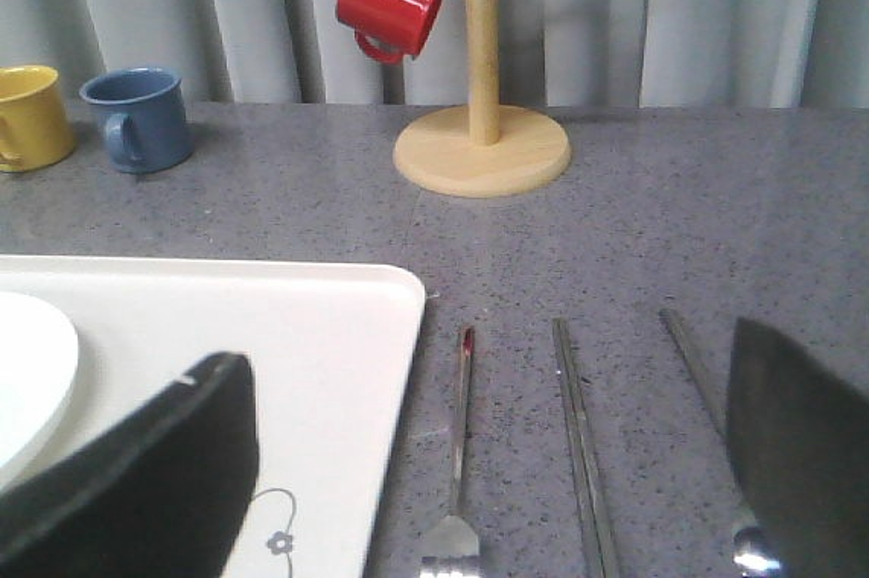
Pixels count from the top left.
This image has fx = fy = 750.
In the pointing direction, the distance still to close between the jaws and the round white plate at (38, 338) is 0.272 m.
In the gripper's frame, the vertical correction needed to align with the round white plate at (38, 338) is 0.155 m down.
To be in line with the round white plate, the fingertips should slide 0.256 m left.
